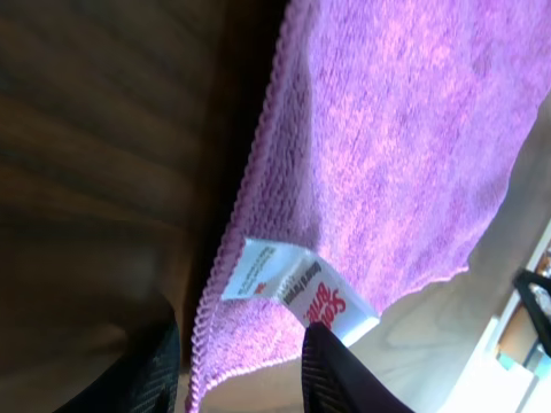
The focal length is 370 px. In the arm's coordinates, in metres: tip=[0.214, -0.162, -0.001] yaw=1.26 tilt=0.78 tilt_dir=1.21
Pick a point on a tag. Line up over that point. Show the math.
Tag: at (282, 274)
Going straight down, the gripper lands at: (217, 325)
Gap right in the image ≈ 0.022 m
Gap up in the image ≈ 0.007 m
Image right, in the arm's axes = (cos(yaw), sin(yaw)) = (cos(1.26), sin(1.26)) = (0.306, 0.952)
Image up, in the arm's axes = (-sin(yaw), cos(yaw)) = (-0.952, 0.306)
Move = gap right · image right + gap up · image up = 0.022 · (0.306, 0.952) + 0.007 · (-0.952, 0.306) = (0.000, 0.023) m
Goal = tip + move = (0.214, -0.162) + (0.000, 0.023) = (0.214, -0.139) m
Length of the move = √(0.000² + 0.023²) = 0.023 m
Lined up before the move (within 0.02 m)? 0.023 ≥ 0.02, so no
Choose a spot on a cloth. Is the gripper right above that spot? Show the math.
Cloth: at (412, 79)
Going straight down, the gripper lands at: (217, 325)
Gap right in the image ≈ 0.089 m
Gap up in the image ≈ 0.054 m
Image right, in the arm's axes = (cos(yaw), sin(yaw)) = (cos(1.26), sin(1.26)) = (0.306, 0.952)
Image up, in the arm's axes = (-sin(yaw), cos(yaw)) = (-0.952, 0.306)
Move = gap right · image right + gap up · image up = 0.089 · (0.306, 0.952) + 0.054 · (-0.952, 0.306) = (-0.024, 0.101) m
Goal = tip + move = (0.214, -0.162) + (-0.024, 0.101) = (0.190, -0.061) m
Length of the move = √((-0.024)² + 0.101²) = 0.104 m
Lined up (within 0.02 m)? 0.104 ≥ 0.02, so no
